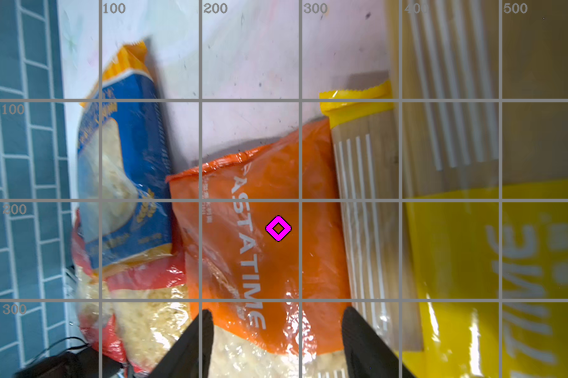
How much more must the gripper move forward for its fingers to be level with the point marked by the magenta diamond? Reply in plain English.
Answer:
Measured along the approach axis, the fingertips are short of the point marked by the magenta diamond by 0.066 m.
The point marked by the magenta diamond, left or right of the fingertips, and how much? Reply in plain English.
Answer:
The left-right offset of the point marked by the magenta diamond with respect to the end effector is 0.005 m to the right.
